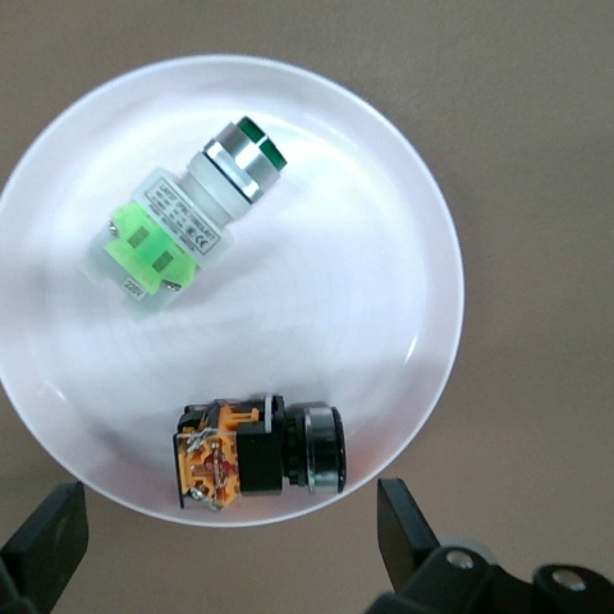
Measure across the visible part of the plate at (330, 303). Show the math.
True span ~ 18.4 cm
Edge pixels: (222, 55), (222, 526)
Apparent span = 526 - 55 = 471 px
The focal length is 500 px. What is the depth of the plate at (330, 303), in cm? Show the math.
Distance from the camera = focal length * true span / apparent span = 500 * 18.4 / 471 = 19.5 cm
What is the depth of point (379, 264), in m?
0.204
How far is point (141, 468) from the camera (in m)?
0.217
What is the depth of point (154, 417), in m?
0.218
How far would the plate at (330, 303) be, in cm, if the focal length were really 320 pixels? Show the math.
Distance from the camera = focal length * true span / apparent span = 320 * 18.4 / 471 = 12.5 cm
